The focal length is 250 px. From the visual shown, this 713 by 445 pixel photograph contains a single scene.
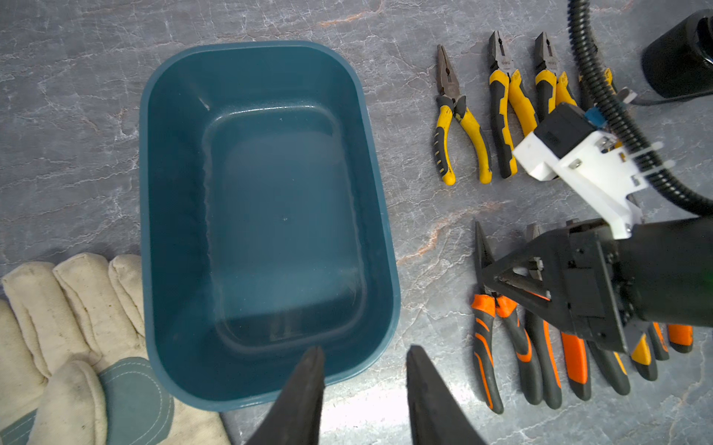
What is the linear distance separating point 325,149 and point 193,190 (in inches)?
4.91

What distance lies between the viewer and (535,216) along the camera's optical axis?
0.278 meters

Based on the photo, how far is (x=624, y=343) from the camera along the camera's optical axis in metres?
0.134

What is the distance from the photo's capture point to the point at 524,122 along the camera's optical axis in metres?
0.288

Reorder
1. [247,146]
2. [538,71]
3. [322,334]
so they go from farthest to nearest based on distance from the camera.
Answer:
1. [538,71]
2. [247,146]
3. [322,334]

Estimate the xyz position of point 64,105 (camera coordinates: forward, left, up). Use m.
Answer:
(0.237, 0.280, 0.101)

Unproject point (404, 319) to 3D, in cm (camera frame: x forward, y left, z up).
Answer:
(24.1, -4.3, -9.1)

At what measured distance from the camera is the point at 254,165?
0.803ft

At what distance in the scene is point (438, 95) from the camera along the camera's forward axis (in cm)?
29.0

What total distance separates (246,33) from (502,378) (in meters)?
0.428

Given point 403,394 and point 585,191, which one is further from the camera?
point 403,394

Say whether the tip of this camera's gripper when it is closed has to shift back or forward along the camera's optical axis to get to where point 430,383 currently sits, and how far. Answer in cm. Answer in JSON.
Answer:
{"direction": "back", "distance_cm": 2.9}

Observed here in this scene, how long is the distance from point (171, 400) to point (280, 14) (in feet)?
1.211

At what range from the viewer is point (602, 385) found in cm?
25.4

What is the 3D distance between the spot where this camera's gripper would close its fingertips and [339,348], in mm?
124

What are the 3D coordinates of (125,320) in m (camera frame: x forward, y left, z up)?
(0.199, 0.187, -0.076)

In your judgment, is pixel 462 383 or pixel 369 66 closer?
pixel 462 383

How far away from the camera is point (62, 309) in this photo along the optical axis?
195 mm

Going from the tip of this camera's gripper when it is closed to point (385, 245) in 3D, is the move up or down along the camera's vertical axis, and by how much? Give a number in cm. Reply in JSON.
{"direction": "up", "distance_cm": 3.2}

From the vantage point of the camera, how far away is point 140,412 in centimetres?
19.4

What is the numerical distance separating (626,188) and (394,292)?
150 mm

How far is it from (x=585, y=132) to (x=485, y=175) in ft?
0.359

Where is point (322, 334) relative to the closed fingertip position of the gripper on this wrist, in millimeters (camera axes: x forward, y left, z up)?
(127, 33, -46)

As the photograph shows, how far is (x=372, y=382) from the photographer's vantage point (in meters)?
0.228

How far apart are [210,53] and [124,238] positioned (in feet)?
0.551

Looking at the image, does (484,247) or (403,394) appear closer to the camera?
(403,394)

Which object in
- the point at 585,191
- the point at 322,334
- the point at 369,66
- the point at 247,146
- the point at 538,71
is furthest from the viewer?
the point at 538,71
